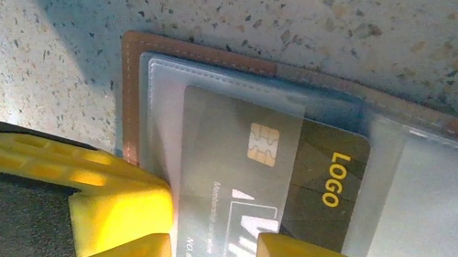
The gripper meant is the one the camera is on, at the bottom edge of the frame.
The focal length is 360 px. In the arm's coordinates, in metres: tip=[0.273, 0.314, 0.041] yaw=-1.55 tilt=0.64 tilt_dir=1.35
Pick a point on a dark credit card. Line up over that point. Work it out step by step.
Dark credit card: at (253, 155)
Where the gripper would land: (246, 220)
Error right in the image ≈ 0.001 m
Error up in the image ≈ 0.022 m
Image right, in the arm's axes = (cos(yaw), sin(yaw)) = (cos(-1.55), sin(-1.55)) = (0.021, -1.000)
Image up, in the arm's axes = (-sin(yaw), cos(yaw)) = (1.000, 0.021)
Move = error right × image right + error up × image up = 0.001 × (0.021, -1.000) + 0.022 × (1.000, 0.021) = (0.022, -0.001) m
Goal = tip + move = (0.273, 0.314) + (0.022, -0.001) = (0.295, 0.313) m
Length of the move = √(0.022² + (-0.001)²) = 0.022 m
Lined up already (within 0.02 m)? 0.022 ≥ 0.02, so no
